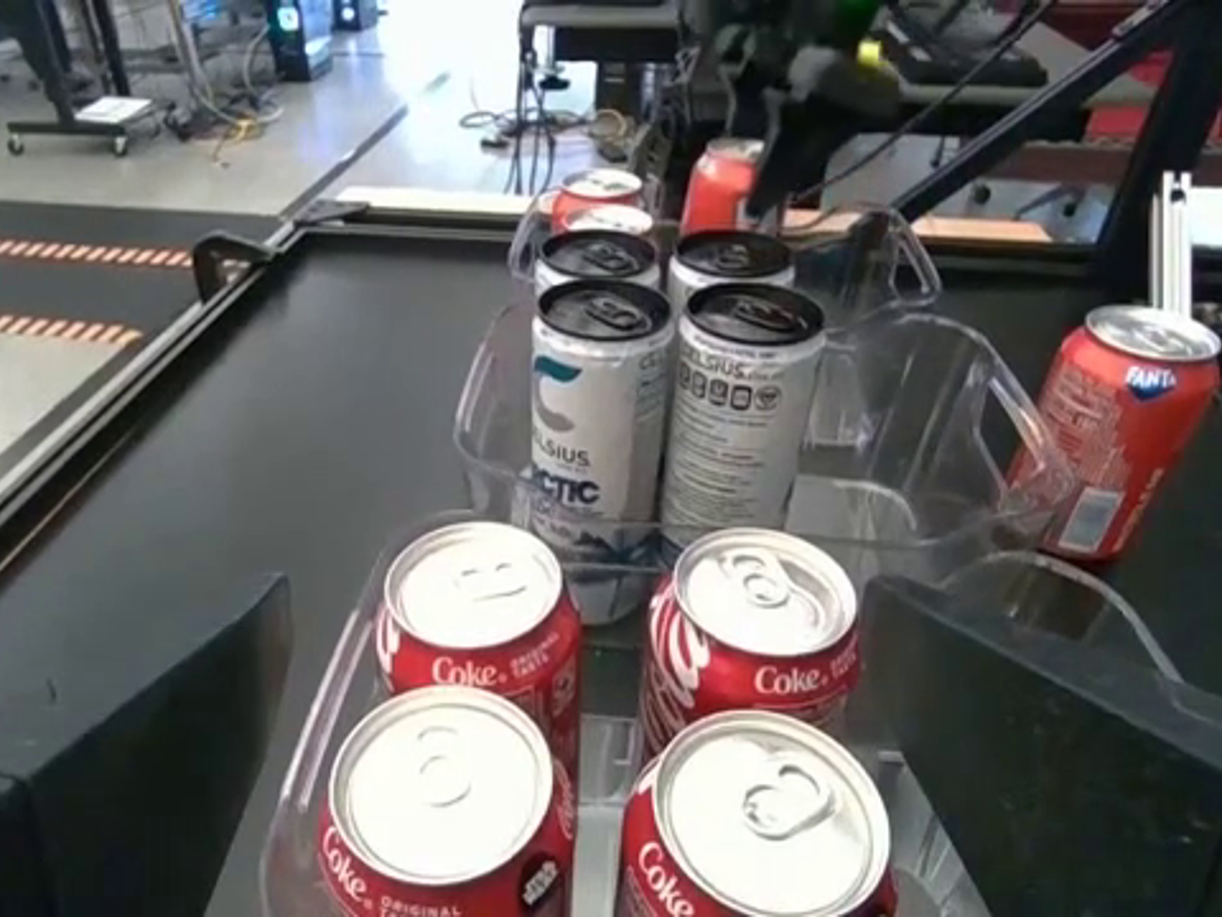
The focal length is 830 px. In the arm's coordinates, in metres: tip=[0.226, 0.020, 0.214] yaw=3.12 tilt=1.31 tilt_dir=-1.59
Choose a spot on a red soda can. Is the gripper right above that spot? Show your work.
Red soda can: at (1131, 383)
Going straight down, the gripper lands: below the picture
Error right in the picture ~ 0.267 m
Error up in the picture ~ 0.248 m
Picture right, in the arm's axes = (cos(yaw), sin(yaw)) = (cos(3.12), sin(3.12)) = (-1.000, 0.022)
Picture up, in the arm's axes = (-sin(yaw), cos(yaw)) = (-0.022, -1.000)
Move = error right * picture right + error up * picture up = 0.267 * (-1.000, 0.022) + 0.248 * (-0.022, -1.000) = (-0.272, -0.242) m
New position = tip + move = (0.226, 0.020) + (-0.272, -0.242) = (-0.046, -0.222) m
Distance to move = sqrt((-0.272)**2 + (-0.242)**2) = 0.364 m
Lined up (within 0.02 m)? 0.364 >= 0.02, so no
